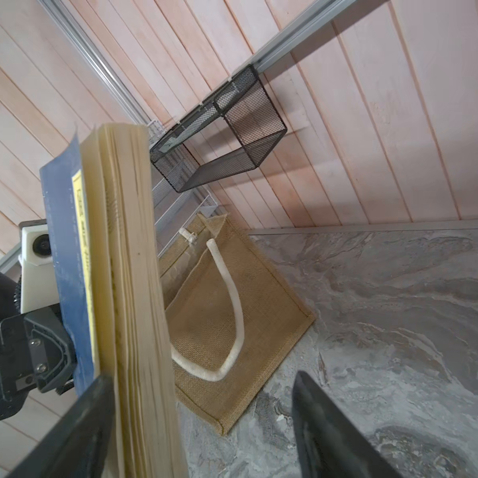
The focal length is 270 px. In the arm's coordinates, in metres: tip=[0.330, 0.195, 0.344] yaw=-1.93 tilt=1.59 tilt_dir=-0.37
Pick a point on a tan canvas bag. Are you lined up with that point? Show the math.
Tan canvas bag: at (250, 315)
Spot straight below the gripper: below the picture
Gap right in the picture ≈ -0.079 m
Gap up in the picture ≈ 0.291 m
Picture right, in the arm's axes = (cos(yaw), sin(yaw)) = (cos(-1.93), sin(-1.93)) = (-0.352, -0.936)
Picture up, in the arm's axes = (-sin(yaw), cos(yaw)) = (0.936, -0.352)
Move = gap right * picture right + gap up * picture up = -0.079 * (-0.352, -0.936) + 0.291 * (0.936, -0.352) = (0.300, -0.028) m
Target = tip + move = (0.330, 0.195) + (0.300, -0.028) = (0.630, 0.167) m
Length of the move = sqrt(0.300^2 + (-0.028)^2) = 0.301 m
Lined up (within 0.02 m)? 0.301 >= 0.02, so no
